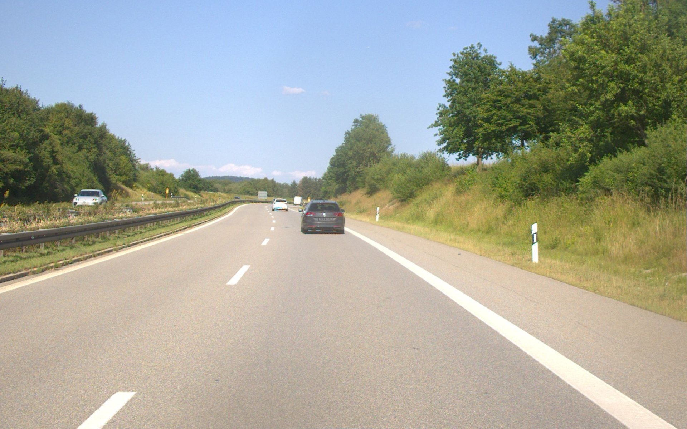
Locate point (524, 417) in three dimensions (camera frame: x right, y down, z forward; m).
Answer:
(1.26, 1.41, 8.40)

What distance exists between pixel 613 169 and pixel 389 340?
31070 millimetres

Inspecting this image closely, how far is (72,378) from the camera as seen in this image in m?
10.2

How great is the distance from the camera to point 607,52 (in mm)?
45766

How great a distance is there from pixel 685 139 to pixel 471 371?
26508 millimetres

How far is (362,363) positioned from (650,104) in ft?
121

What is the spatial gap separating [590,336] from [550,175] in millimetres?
42094

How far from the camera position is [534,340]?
42.2 ft

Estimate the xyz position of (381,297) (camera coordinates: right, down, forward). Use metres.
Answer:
(0.60, 1.30, 18.26)

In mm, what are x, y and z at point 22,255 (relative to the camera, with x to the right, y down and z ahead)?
(-6613, 942, 25424)

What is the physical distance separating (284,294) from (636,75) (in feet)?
99.4

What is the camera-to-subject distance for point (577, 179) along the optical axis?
49.6 meters

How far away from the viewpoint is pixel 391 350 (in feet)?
39.7

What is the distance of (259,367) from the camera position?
10.9 meters

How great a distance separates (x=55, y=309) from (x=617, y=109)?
113ft

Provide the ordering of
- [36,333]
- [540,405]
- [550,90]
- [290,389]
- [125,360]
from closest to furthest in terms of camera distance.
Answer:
[540,405] < [290,389] < [125,360] < [36,333] < [550,90]

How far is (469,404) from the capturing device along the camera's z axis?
8.92 m

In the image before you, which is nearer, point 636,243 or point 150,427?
point 150,427

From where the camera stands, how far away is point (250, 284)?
2071 cm

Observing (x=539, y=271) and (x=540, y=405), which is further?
(x=539, y=271)

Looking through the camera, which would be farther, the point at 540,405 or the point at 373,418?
the point at 540,405

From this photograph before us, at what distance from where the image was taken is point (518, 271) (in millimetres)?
24551

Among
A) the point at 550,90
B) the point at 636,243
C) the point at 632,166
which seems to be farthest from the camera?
the point at 550,90
